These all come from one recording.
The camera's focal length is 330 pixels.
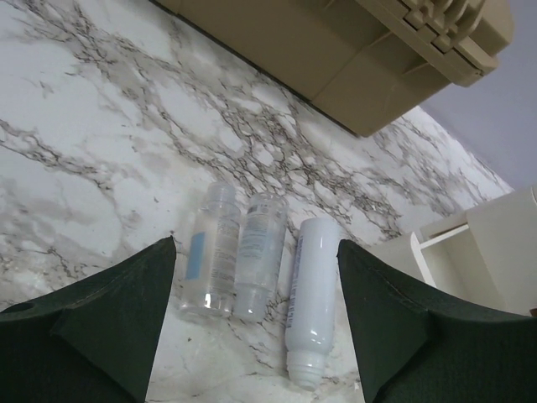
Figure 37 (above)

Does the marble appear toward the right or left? left
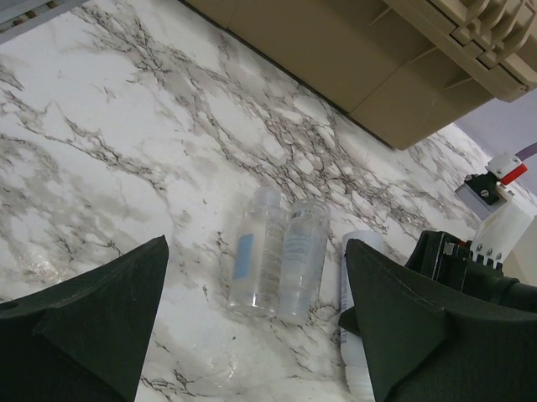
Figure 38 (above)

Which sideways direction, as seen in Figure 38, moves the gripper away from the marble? right
